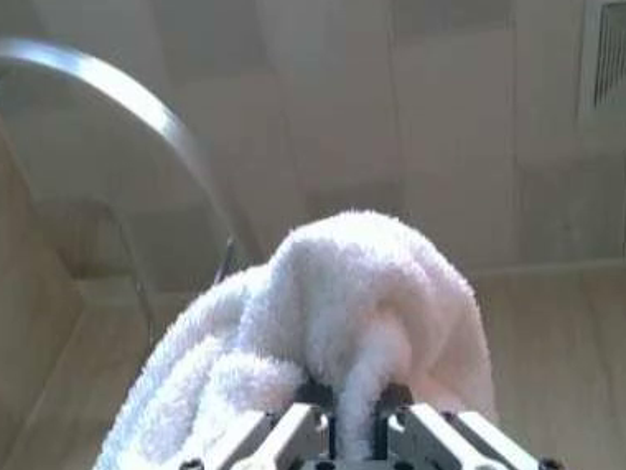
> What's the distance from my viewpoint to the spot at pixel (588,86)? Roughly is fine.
129 cm
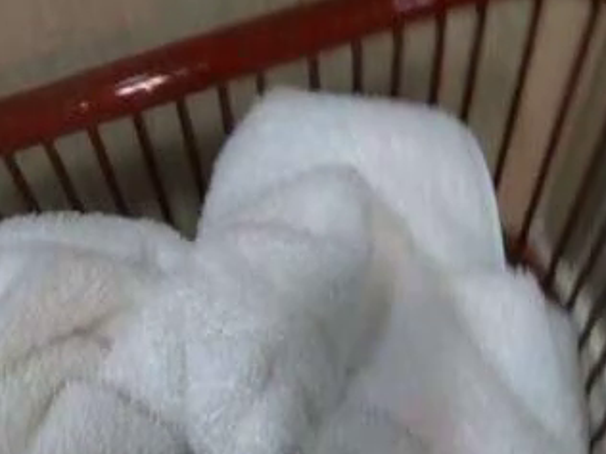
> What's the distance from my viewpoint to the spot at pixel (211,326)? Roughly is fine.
20 cm
